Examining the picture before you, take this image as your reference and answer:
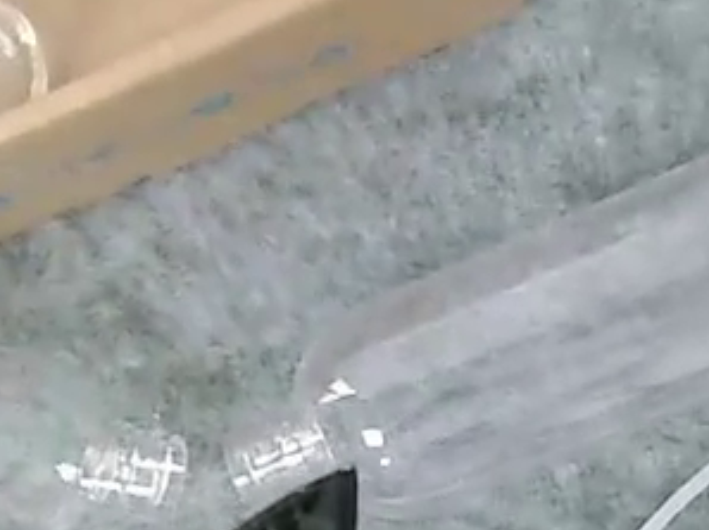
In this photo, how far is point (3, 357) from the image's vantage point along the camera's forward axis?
24.6 centimetres

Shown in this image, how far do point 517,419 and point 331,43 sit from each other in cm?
8.4

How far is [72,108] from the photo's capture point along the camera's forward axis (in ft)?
0.596

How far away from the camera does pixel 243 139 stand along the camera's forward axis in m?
0.234

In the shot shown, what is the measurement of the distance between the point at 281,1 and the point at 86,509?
0.123 m

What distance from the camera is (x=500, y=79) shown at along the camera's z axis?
0.740 feet

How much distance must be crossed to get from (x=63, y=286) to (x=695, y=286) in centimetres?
13.6

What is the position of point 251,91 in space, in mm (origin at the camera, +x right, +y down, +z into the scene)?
(-19, -32, 204)

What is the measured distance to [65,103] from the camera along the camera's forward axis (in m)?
0.182

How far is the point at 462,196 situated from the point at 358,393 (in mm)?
47

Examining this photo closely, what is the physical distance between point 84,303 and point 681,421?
5.16 inches

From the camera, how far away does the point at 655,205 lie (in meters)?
0.216

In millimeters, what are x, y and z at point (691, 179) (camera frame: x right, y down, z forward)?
(69, -18, 215)

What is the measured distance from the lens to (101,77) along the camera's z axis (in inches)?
7.12

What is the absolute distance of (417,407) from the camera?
0.734 feet

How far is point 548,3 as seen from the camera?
224 millimetres

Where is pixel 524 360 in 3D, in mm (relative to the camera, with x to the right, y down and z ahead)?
(35, 20, 219)

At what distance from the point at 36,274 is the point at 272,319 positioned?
0.177ft
